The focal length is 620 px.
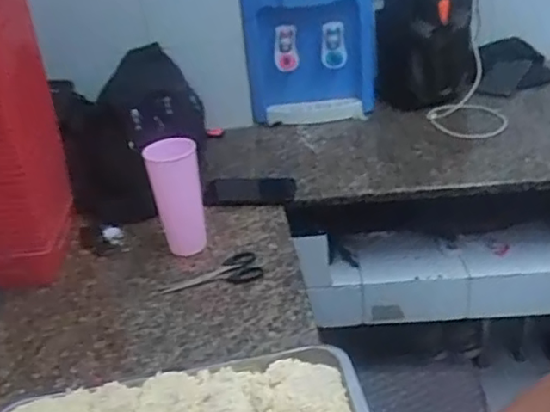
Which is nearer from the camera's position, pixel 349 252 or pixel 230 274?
pixel 230 274

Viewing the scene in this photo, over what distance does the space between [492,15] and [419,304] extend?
0.659m

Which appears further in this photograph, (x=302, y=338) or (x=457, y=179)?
(x=457, y=179)

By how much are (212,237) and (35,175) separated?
1.042ft

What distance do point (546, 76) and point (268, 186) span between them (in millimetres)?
743

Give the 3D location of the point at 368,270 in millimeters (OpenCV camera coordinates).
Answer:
(182, 125, 1204)

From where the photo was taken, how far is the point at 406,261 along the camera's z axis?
1205 mm

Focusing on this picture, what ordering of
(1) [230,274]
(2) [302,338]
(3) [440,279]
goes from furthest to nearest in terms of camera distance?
(3) [440,279] > (1) [230,274] > (2) [302,338]

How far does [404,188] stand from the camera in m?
1.058

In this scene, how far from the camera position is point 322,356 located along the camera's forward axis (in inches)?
26.73

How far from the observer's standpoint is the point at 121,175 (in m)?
1.070

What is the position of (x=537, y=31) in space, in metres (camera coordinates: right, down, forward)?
(0.598, -0.398, 1.407)

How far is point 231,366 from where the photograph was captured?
67.7cm

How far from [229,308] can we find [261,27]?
0.606 metres

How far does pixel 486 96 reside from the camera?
1319mm

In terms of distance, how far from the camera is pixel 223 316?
0.825 metres

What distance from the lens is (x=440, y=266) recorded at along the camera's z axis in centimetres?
119.3

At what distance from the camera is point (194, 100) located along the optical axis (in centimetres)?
113.2

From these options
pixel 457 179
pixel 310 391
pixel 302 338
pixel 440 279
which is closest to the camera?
pixel 310 391

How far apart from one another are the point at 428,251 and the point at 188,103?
1.783 ft

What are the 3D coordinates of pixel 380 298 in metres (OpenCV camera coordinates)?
(0.203, 0.180, 1.199)

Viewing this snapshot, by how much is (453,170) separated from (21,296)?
739 mm
